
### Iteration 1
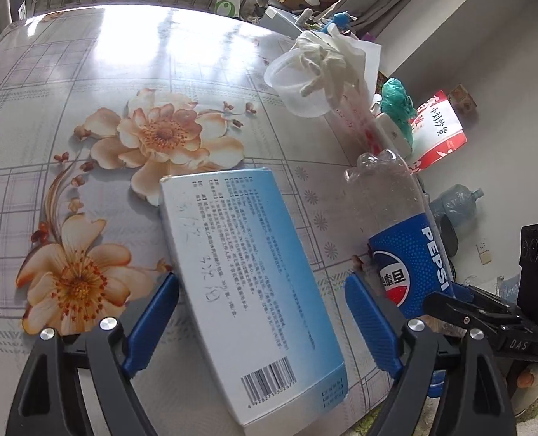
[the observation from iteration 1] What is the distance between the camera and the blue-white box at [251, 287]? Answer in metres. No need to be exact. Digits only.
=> 0.11
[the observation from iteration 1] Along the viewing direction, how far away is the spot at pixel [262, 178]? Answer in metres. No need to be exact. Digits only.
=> 0.14

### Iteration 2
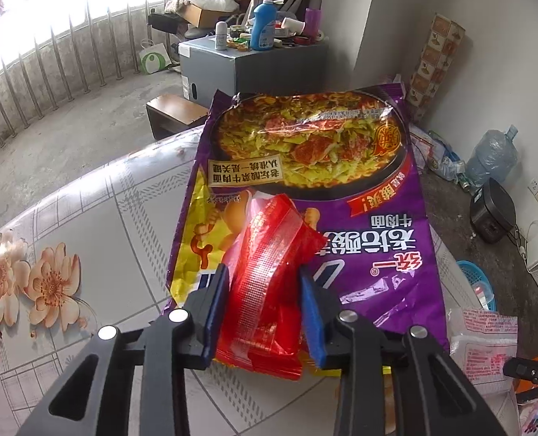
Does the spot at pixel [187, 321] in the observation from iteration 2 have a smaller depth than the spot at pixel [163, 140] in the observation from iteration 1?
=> yes
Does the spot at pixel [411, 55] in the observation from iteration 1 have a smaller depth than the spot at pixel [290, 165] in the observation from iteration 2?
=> no
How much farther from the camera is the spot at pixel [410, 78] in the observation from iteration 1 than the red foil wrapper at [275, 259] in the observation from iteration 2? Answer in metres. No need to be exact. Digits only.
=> 1.00
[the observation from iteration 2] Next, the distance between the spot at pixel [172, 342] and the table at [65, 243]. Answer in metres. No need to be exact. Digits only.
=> 0.16
